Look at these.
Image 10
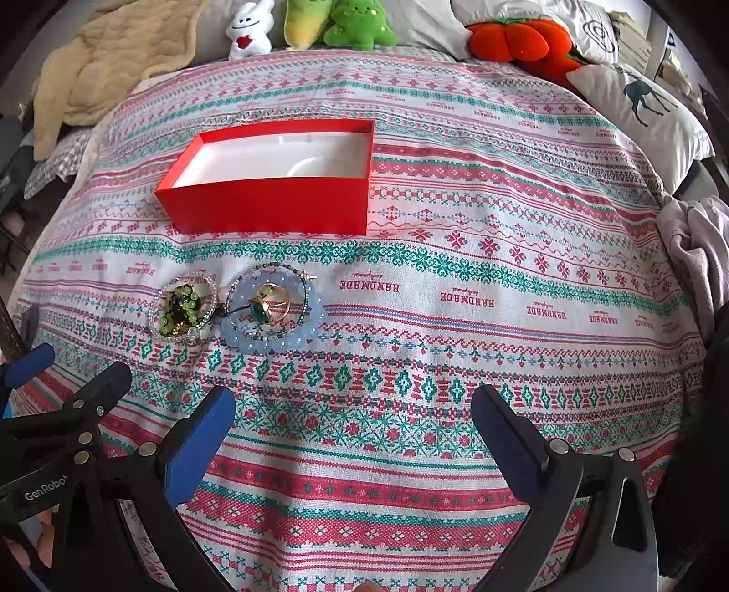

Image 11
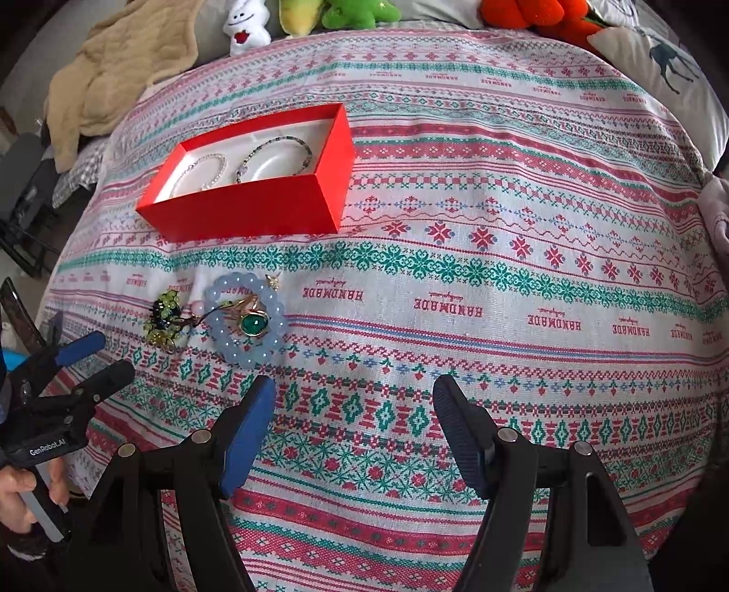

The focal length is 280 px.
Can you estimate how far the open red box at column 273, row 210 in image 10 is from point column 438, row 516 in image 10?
23 cm
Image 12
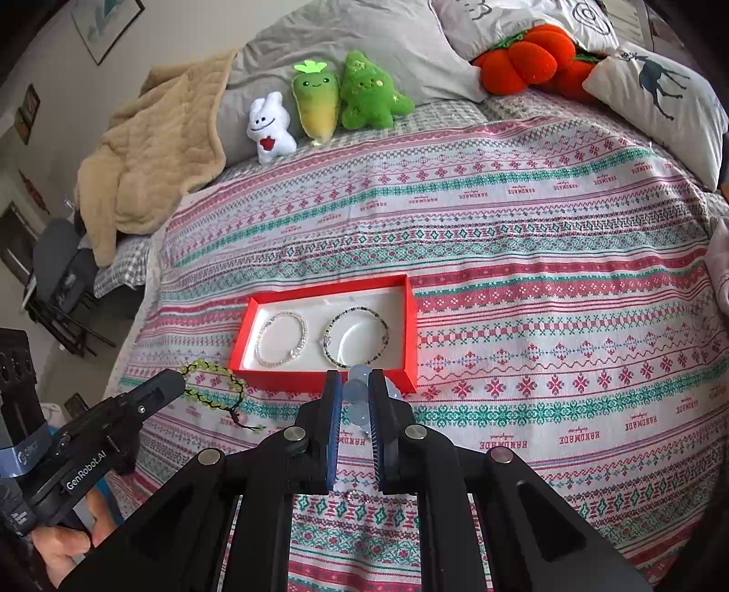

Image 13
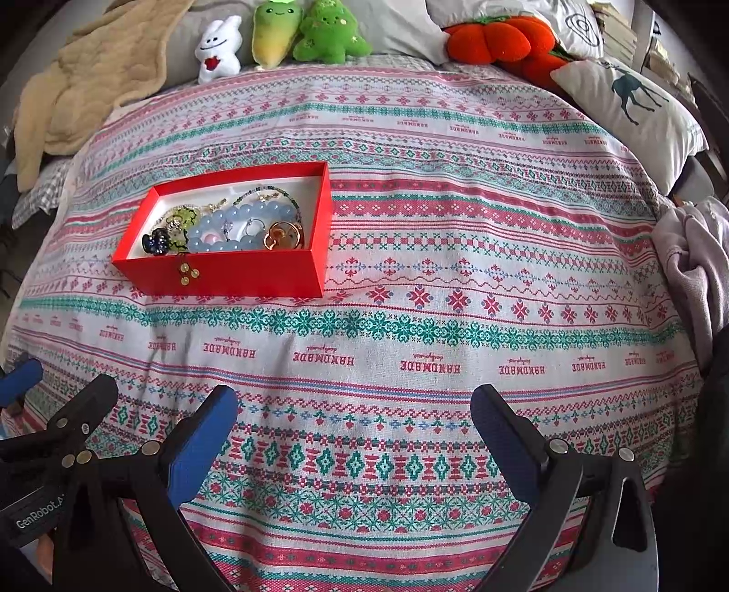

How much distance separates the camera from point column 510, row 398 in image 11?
14 cm
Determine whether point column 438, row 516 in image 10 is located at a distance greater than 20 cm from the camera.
No
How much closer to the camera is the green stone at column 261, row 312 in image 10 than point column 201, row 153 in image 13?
10 cm
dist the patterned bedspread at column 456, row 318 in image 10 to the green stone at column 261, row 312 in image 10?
13 cm
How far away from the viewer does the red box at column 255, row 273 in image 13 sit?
18 cm
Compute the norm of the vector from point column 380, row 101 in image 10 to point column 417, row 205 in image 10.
21 cm
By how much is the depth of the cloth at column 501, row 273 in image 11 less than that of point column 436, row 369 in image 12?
9 cm
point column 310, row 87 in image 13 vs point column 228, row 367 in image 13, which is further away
Point column 310, row 87 in image 13
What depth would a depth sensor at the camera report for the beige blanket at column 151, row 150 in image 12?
69 cm
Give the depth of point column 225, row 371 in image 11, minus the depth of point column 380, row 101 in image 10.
-14 cm
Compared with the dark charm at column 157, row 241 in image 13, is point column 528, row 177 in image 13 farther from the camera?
Yes
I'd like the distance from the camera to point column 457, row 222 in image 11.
17 cm
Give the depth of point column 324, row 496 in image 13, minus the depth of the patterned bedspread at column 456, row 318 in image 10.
-5 cm
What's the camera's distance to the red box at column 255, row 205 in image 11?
17 cm
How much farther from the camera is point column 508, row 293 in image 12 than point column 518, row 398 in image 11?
12 cm
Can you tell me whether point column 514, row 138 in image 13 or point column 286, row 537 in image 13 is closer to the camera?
Point column 286, row 537 in image 13
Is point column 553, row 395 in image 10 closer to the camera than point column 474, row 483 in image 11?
No
